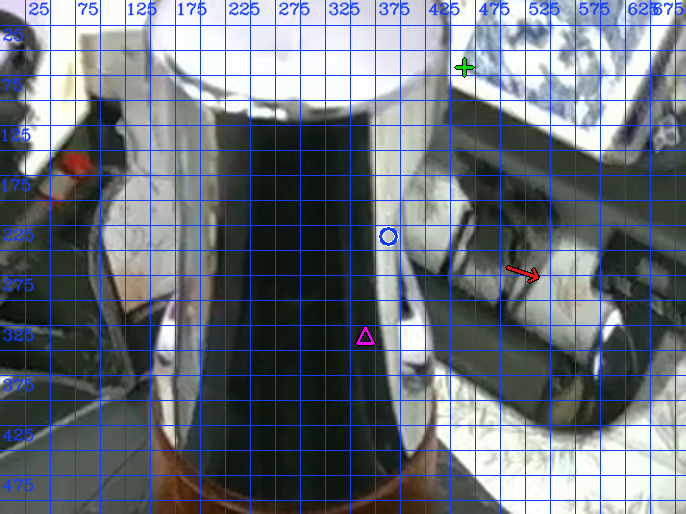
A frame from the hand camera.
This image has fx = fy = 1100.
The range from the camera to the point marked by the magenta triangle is 7.9 centimeters.
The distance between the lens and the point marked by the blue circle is 7.5 centimeters.
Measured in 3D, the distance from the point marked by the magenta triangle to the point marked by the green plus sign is 28.3 centimeters.
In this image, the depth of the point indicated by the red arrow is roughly 38.3 centimeters.
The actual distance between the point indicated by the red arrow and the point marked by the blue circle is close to 31.5 centimeters.
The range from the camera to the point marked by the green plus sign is 35.2 centimeters.
